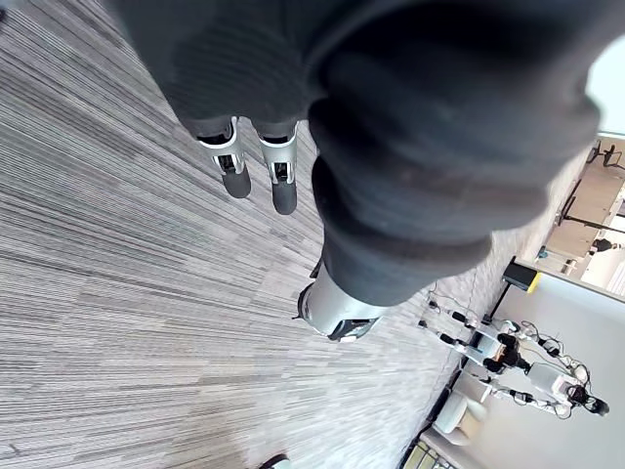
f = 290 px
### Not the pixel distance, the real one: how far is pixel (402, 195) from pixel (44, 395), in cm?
90.6 cm

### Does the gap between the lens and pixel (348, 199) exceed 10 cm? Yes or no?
No

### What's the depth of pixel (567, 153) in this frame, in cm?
6.1 cm

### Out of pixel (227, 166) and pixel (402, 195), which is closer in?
Pixel (402, 195)

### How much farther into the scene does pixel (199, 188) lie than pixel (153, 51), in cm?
62.2 cm

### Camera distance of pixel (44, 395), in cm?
64.5 cm

